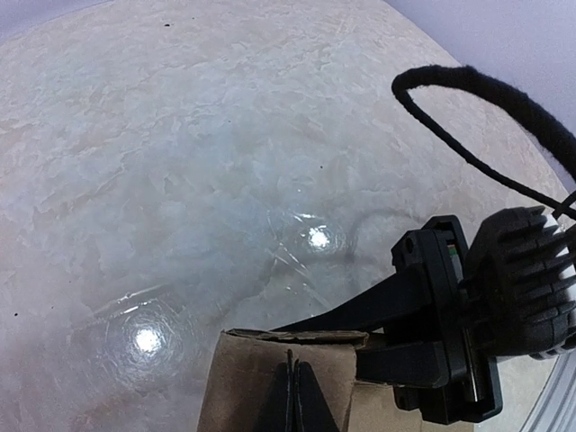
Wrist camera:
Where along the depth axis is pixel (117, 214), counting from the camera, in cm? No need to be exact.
It's 21 cm away.
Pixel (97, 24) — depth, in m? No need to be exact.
0.30 m or so.
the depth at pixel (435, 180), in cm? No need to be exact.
I'd estimate 30 cm.
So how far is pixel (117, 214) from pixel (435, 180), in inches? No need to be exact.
Just about 11 in.
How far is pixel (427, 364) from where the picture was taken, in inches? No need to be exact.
Roughly 4 in.
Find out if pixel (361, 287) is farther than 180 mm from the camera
yes
